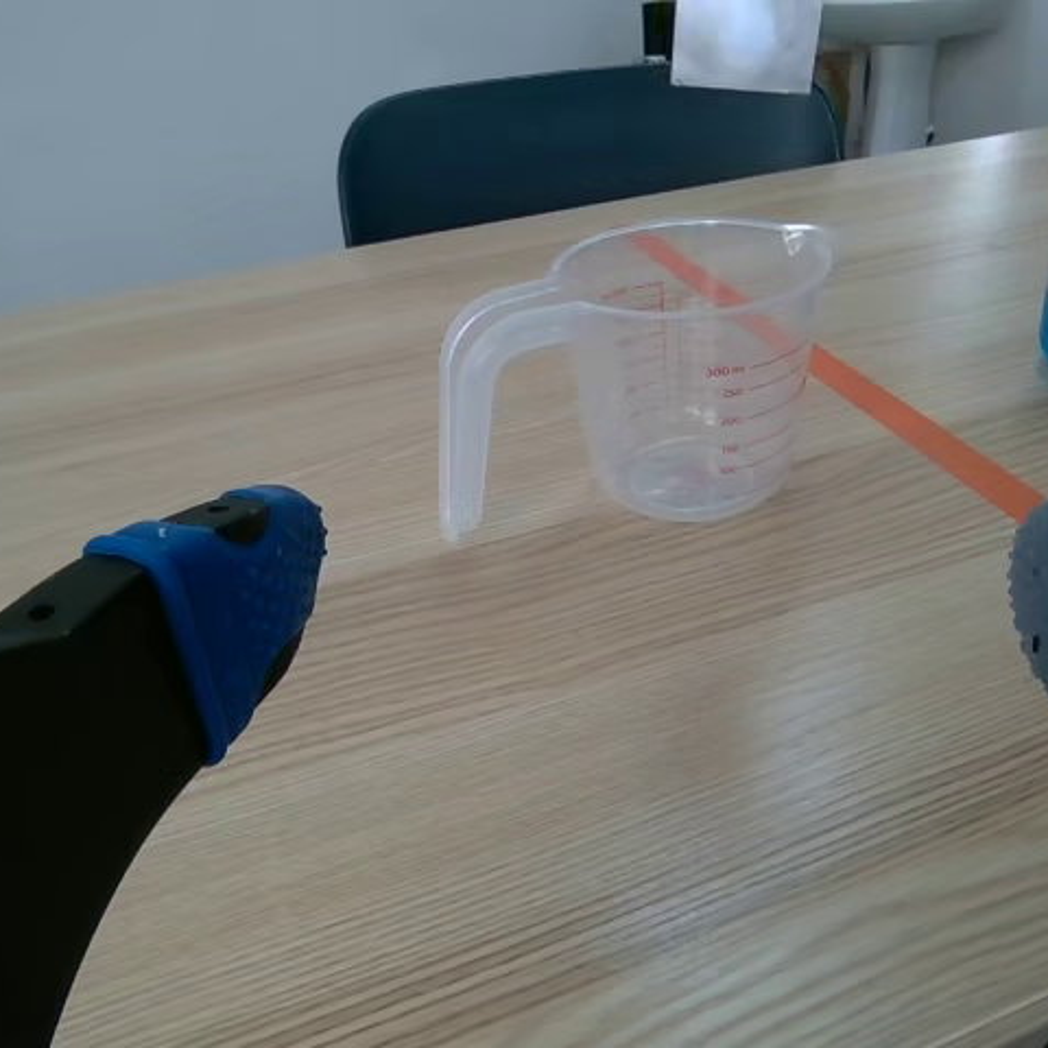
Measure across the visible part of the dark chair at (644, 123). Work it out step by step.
True span: about 42.8 cm
Endpoints: (339, 176), (823, 92)
Span in pixels = sqrt((823 - 339)^2 + (176 - 92)^2) = 491 px
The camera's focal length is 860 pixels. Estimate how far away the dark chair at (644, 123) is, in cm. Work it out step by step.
Depth = focal length * true span / span in pixels = 860 * 42.8 / 491 = 75.0 cm
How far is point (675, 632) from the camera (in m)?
0.271
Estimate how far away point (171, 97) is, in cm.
106.3
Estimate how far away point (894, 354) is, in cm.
42.0
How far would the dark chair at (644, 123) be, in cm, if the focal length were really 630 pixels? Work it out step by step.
Depth = focal length * true span / span in pixels = 630 * 42.8 / 491 = 54.9 cm
